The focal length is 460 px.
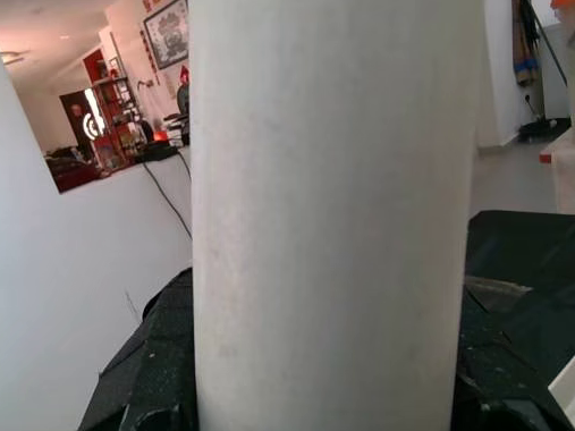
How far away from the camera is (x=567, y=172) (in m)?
0.935

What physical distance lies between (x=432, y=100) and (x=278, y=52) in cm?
1.9

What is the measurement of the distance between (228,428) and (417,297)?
0.029 meters

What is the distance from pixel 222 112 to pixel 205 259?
0.062 ft

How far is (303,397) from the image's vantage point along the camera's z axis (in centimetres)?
5.5

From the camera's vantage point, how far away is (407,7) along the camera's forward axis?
0.177 ft

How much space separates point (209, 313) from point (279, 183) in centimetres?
2.0

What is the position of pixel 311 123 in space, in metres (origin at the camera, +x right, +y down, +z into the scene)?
(0.003, -0.010, 0.053)

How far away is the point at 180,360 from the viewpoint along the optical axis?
0.064m

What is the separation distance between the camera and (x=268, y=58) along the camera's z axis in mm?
53

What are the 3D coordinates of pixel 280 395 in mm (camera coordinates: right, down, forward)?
(-1, 22, 56)

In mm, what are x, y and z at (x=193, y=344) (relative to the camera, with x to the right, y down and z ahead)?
(-14, 19, 67)

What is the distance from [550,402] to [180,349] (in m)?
0.049

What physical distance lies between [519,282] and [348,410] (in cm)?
59.1

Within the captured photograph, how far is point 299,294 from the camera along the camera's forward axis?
5.4 centimetres

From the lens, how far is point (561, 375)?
1.249ft

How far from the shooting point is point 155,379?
0.200 feet

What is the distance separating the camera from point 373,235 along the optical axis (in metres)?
0.054
